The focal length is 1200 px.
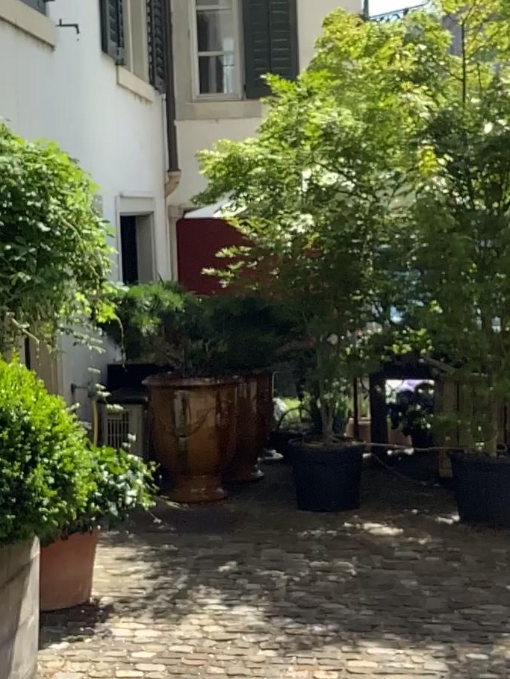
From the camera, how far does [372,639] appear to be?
4699mm

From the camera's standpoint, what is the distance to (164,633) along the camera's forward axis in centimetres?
472

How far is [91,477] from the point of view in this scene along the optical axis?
12.6 feet

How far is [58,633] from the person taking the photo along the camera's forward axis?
468 cm

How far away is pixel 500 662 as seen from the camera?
14.5ft

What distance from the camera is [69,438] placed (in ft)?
12.8
